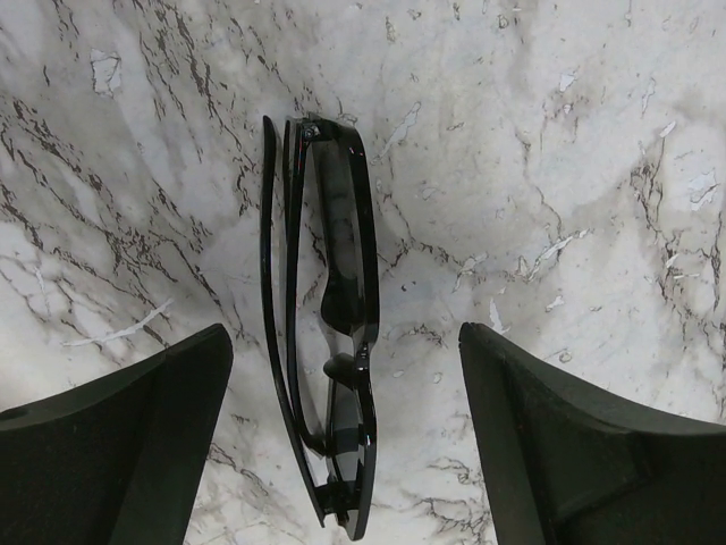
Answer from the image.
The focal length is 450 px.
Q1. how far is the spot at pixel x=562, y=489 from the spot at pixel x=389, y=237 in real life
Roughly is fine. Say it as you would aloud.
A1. Four inches.

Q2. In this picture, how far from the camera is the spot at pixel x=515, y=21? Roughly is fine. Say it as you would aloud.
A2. Five inches.

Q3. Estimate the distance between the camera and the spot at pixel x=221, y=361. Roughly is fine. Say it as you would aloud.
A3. Six inches.

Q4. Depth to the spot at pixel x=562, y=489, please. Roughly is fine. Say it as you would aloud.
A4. Three inches.

